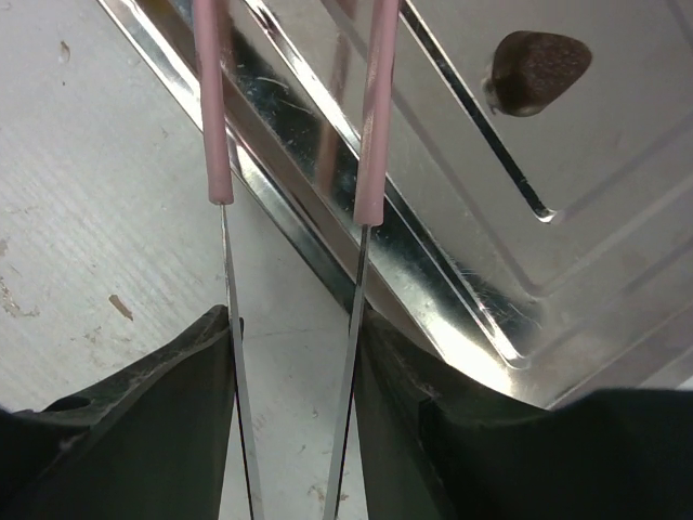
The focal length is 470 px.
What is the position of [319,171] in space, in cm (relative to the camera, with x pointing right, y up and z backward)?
(-1.1, 3.4, -18.0)

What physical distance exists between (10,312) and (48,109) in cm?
7.9

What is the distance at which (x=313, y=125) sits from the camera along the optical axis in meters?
0.177

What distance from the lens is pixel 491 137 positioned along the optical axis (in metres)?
0.190

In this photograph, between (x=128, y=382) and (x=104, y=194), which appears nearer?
(x=128, y=382)

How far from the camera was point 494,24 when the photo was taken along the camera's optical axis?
0.182 meters

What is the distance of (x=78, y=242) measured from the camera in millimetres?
171

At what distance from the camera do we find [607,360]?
0.708 feet

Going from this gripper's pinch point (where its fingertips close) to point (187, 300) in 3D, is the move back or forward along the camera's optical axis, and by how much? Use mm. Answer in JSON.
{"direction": "forward", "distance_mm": 33}

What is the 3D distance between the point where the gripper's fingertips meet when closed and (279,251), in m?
0.042

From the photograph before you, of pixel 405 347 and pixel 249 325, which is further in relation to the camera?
pixel 249 325

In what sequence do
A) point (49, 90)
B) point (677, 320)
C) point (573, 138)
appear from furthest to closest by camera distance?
point (677, 320) → point (573, 138) → point (49, 90)

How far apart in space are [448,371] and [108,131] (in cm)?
14.7

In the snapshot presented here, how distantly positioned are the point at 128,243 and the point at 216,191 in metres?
0.076

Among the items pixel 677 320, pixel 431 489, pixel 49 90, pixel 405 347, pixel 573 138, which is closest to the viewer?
pixel 431 489

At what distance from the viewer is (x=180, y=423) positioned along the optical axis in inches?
2.98

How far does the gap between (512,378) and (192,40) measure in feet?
0.616

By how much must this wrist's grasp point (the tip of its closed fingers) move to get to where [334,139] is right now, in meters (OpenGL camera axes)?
(0.012, 0.064, -0.031)

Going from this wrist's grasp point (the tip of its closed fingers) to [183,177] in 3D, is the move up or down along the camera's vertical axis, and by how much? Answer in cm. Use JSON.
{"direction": "up", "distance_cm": 4.9}

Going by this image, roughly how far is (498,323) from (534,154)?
7.0 centimetres

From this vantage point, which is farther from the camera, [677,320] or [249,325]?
[677,320]

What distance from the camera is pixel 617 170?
20.1 centimetres

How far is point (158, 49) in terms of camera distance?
164 millimetres

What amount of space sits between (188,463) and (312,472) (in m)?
0.135

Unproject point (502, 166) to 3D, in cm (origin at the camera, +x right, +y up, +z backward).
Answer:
(6.2, 3.7, -19.3)

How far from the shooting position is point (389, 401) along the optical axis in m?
0.088

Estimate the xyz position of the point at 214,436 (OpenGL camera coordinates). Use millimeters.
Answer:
(-31, -41, -106)
